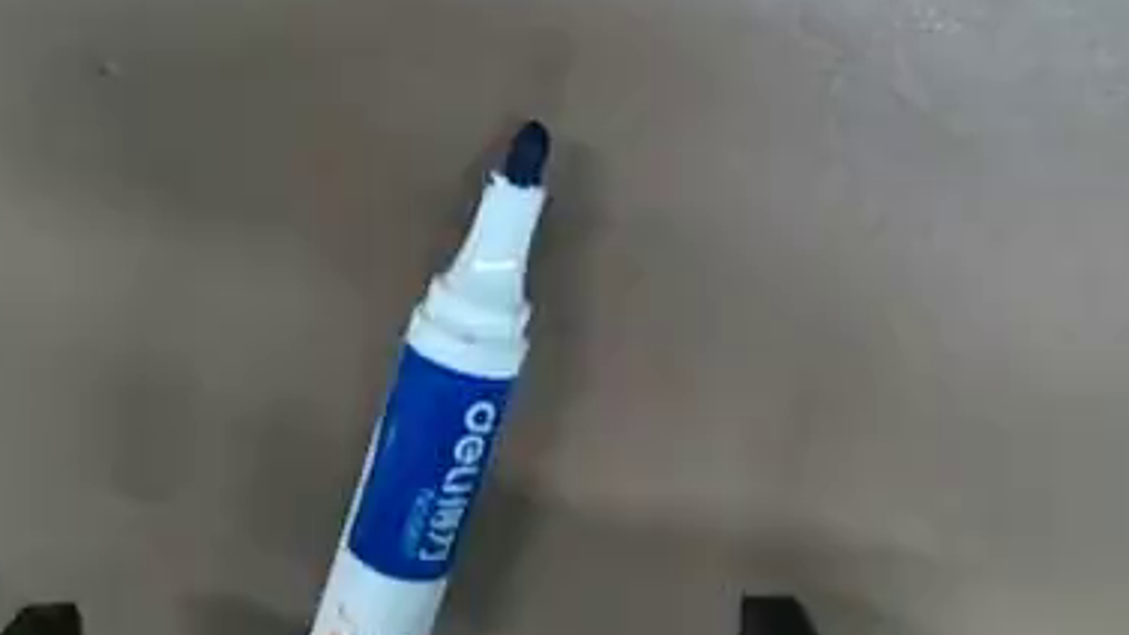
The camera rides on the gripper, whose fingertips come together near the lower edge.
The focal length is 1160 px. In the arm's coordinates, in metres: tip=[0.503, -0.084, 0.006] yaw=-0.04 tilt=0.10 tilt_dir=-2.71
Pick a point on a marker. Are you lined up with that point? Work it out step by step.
Marker: pixel (393, 573)
Spot straight below the gripper: (422, 611)
Offset right in the picture ≈ -0.001 m
Offset up in the picture ≈ 0.010 m
Picture right, in the arm's axes = (cos(yaw), sin(yaw)) = (cos(-0.04), sin(-0.04)) = (0.999, -0.040)
Picture up, in the arm's axes = (-sin(yaw), cos(yaw)) = (0.040, 0.999)
Move = offset right * picture right + offset up * picture up = -0.001 * (0.999, -0.040) + 0.010 * (0.040, 0.999) = (-0.001, 0.010) m
Goal = tip + move = (0.503, -0.084) + (-0.001, 0.010) = (0.502, -0.074) m
Distance to move = sqrt((-0.001)^2 + 0.010^2) = 0.010 m
Lined up (within 0.02 m)? 0.010 < 0.02, so yes
